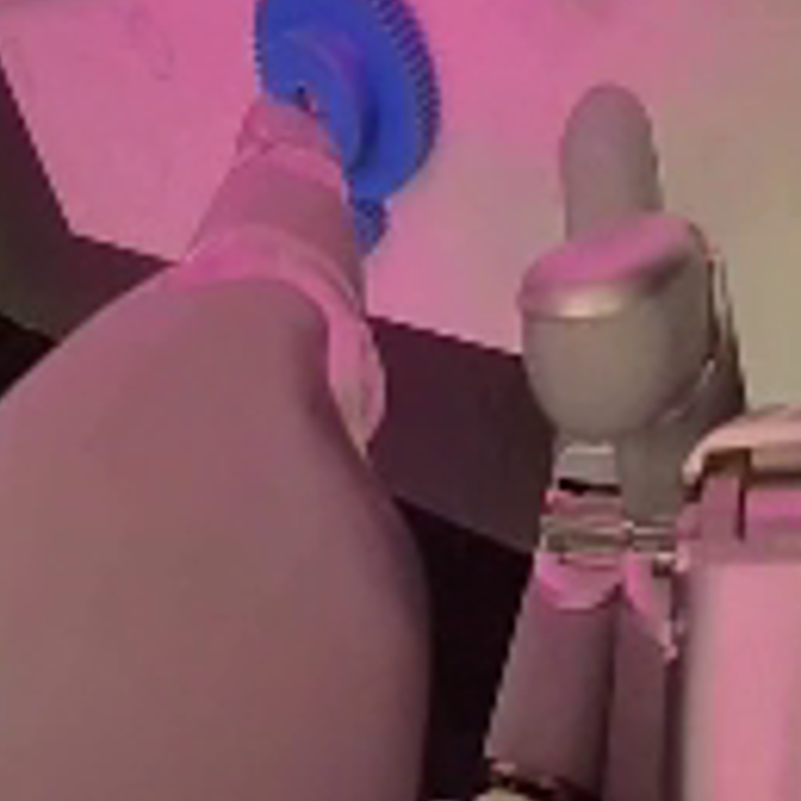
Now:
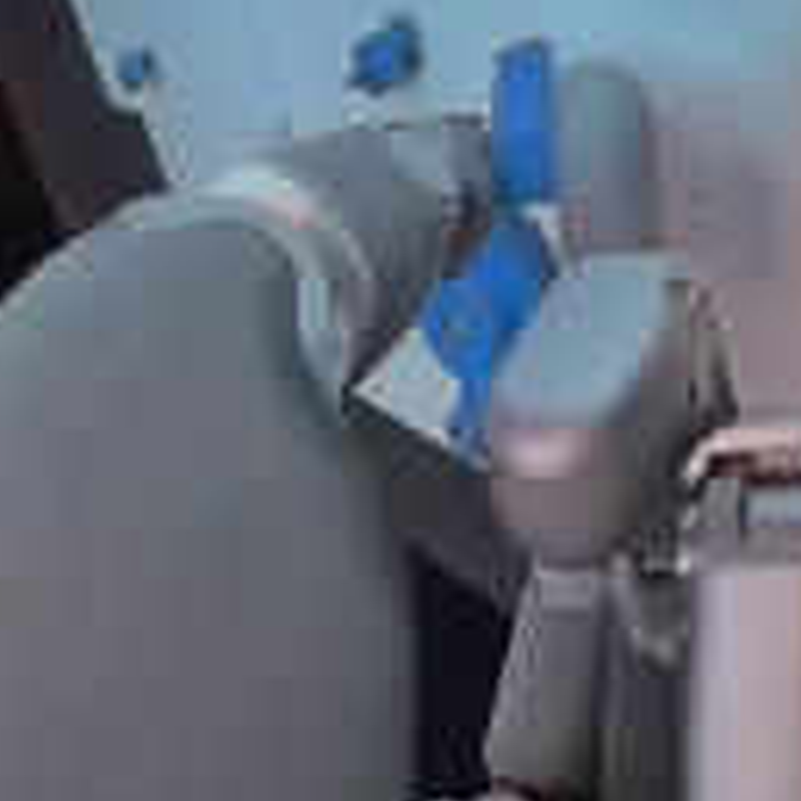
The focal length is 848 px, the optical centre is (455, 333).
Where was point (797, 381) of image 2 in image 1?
[658, 54]
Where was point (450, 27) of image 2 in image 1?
out of view
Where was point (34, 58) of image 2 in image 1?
out of view
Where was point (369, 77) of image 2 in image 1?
out of view
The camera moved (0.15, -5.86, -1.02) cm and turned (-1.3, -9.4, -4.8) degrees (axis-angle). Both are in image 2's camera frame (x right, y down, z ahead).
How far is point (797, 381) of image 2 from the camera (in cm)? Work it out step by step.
Same point in image 1: (658, 54)
Lens distortion: too large to triangulate
Estimated depth: about 18.5 cm
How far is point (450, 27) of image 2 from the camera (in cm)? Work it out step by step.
Same point in image 1: out of view, so can't triangulate
Estimated depth: about 21.0 cm
